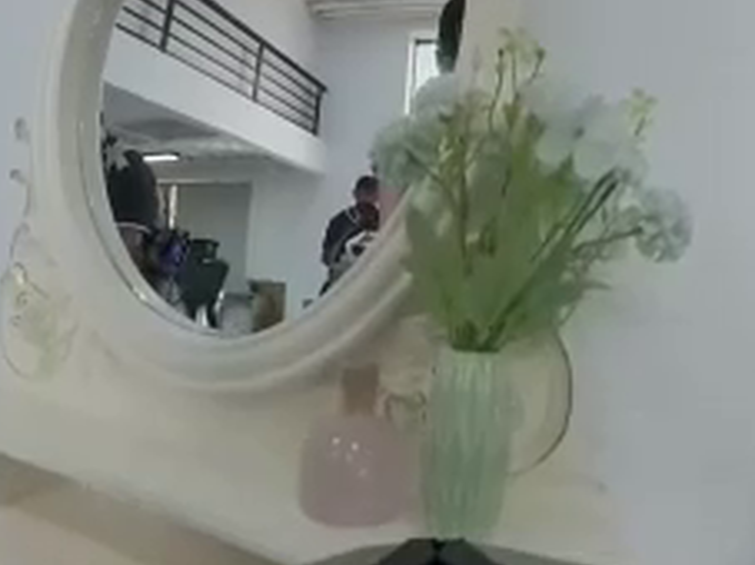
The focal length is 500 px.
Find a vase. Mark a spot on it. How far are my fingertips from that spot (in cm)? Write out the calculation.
Where the fingertips would meet: at (403, 531), depth ≈ 10.7 cm
Vase: at (473, 410), depth ≈ 27.8 cm
Ahead = object depth − fingertip depth = 27.8 − 10.7 = 17.1 cm
Right of the fingertips ≈ 2.9 cm
Down from the fingertips ≈ 1.1 cm
Straight-line distance = √(ahead² + right² + down²) = √(17.1² + 2.9² + 1.1²) = 17.4 cm
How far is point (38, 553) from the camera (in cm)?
34.2
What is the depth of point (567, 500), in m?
0.36
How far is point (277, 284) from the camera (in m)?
0.44
